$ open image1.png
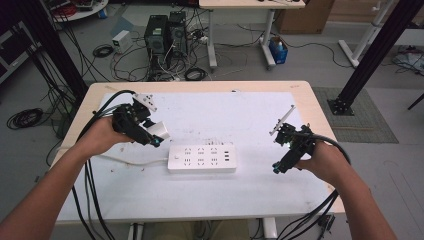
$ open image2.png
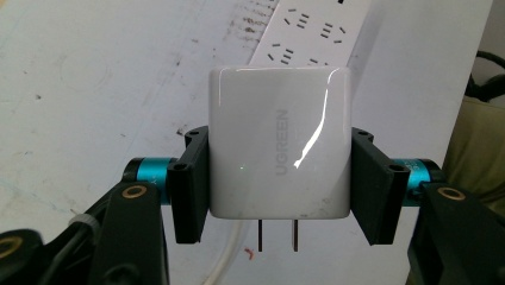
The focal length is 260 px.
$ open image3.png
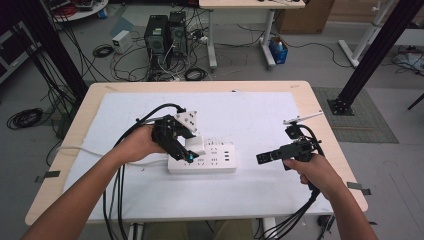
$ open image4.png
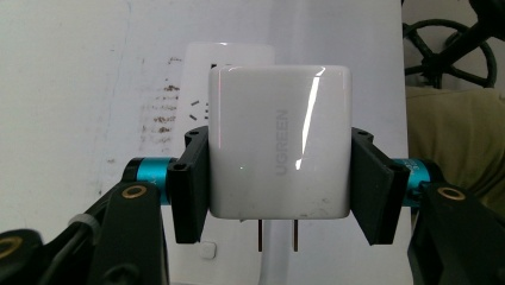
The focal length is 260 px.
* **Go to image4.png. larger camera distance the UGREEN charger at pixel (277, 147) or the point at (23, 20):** The point at (23, 20).
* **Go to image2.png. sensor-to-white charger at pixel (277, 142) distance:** 91 mm.
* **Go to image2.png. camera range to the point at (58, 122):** 265 mm.
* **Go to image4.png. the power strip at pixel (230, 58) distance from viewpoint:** 243 mm.
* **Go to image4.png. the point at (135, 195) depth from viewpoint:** 70 mm.
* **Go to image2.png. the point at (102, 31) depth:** 283 mm.
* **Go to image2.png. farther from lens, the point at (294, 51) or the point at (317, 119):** The point at (294, 51).
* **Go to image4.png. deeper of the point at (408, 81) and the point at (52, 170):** The point at (408, 81).
